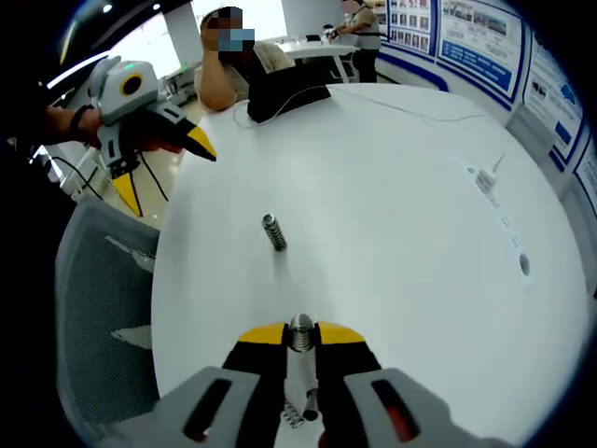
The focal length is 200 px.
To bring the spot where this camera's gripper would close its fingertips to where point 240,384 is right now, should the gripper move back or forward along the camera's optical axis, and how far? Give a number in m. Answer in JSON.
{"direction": "back", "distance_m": 0.078}

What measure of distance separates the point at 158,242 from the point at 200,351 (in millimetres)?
202

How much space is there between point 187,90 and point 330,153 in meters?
4.535

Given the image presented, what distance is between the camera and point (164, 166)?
1.813m

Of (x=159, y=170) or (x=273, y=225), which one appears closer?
(x=273, y=225)

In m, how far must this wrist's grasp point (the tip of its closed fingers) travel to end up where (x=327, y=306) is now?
0.074

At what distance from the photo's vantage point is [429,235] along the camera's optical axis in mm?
219

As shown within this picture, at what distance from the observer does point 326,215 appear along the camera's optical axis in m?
0.252

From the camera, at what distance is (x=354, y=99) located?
43.8 centimetres

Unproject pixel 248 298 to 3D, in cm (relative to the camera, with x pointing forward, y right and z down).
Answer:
(20.7, -6.0, 7.5)

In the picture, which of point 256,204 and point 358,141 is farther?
point 358,141

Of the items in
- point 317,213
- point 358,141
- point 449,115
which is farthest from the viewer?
point 449,115

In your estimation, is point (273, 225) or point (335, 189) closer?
point (273, 225)

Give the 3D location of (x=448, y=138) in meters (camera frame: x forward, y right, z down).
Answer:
(0.326, 0.341, -0.216)

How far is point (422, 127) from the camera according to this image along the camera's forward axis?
13.79 inches

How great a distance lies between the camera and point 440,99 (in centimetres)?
46.2

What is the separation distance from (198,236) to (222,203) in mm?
63

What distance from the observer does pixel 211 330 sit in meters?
0.189

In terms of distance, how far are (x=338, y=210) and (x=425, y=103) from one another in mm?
542

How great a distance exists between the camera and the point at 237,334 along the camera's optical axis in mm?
186

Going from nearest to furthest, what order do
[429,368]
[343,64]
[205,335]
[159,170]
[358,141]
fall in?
1. [429,368]
2. [205,335]
3. [358,141]
4. [343,64]
5. [159,170]

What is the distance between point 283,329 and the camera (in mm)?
94

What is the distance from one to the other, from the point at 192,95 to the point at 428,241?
4.760 metres

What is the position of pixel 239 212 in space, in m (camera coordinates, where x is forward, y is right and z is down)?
(0.271, -0.090, -0.027)

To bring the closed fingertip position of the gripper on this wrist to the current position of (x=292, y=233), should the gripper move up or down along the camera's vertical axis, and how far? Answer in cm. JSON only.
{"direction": "up", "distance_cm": 5.9}

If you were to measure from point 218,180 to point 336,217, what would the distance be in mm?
213

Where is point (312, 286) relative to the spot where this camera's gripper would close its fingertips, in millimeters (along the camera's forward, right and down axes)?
(82, 7, -2)
